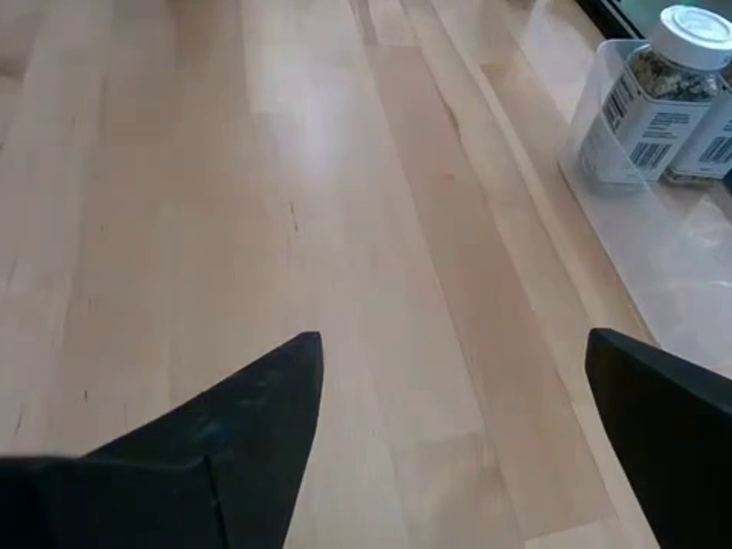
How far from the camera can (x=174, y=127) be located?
32.7 centimetres

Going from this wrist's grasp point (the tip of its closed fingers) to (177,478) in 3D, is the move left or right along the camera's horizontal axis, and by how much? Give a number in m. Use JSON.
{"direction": "left", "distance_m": 0.039}

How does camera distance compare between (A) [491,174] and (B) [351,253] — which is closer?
(B) [351,253]

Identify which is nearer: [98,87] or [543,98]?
[98,87]

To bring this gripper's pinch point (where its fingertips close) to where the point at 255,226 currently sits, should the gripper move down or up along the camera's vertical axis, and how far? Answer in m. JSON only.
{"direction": "up", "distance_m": 0.046}

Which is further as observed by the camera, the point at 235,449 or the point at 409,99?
the point at 409,99

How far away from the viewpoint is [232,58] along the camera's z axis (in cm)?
37.6

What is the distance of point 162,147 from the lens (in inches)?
12.46

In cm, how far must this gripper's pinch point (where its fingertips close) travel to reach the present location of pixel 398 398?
13.4

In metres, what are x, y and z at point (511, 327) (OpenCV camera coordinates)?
(0.079, 0.029, 0.264)

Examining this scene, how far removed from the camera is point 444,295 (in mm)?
272

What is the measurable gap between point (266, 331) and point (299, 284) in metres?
0.03

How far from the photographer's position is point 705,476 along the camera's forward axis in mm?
67

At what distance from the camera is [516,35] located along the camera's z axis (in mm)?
440

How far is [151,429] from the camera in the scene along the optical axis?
67 millimetres

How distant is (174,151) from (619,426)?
0.30m

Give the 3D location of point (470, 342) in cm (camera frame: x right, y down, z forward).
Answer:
(5.5, 3.5, 25.6)

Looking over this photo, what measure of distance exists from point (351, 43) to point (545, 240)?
0.23 meters

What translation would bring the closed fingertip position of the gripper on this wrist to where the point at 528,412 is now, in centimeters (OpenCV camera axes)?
(6.1, 4.8, 12.9)

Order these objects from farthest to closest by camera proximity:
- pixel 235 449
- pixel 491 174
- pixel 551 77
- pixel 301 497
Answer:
pixel 551 77 → pixel 491 174 → pixel 301 497 → pixel 235 449

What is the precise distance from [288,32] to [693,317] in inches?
14.09

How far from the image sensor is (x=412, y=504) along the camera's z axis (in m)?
0.21

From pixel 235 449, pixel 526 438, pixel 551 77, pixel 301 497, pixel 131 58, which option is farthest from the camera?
pixel 551 77

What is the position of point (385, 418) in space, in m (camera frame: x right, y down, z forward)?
(0.009, 0.067, 0.230)

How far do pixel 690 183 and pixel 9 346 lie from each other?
0.41 m

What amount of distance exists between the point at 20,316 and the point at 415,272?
0.19 m

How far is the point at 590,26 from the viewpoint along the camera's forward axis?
464 millimetres
